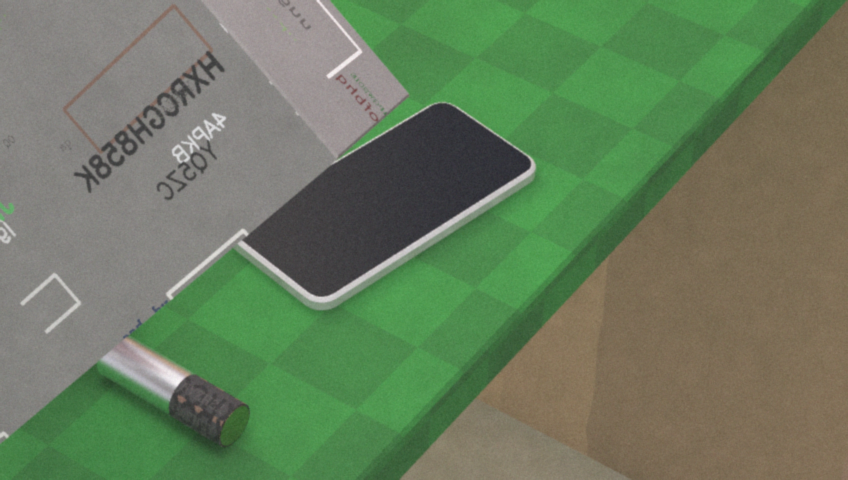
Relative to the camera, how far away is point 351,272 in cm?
104.6

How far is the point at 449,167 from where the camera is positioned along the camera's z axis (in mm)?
1102

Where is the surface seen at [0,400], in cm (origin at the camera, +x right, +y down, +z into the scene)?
(-13.7, 5.2, 73.8)

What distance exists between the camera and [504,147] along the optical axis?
1.114 meters

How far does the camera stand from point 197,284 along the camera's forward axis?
1050 millimetres

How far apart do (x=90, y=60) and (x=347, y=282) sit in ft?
1.234

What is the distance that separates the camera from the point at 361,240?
106.2cm

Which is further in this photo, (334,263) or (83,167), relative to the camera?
(334,263)

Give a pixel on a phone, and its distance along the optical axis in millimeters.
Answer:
[385, 205], 1081 millimeters

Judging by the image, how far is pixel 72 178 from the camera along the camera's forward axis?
696 mm

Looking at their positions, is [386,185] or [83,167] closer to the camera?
[83,167]

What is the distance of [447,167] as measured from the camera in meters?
1.102

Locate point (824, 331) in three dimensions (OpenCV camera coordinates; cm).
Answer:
(29.1, 6.7, 165.5)

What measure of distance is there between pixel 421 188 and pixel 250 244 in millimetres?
90

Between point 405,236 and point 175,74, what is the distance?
404mm

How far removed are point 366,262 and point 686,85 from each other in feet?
0.712

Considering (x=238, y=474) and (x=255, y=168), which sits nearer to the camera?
(x=255, y=168)

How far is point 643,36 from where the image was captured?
1195 mm
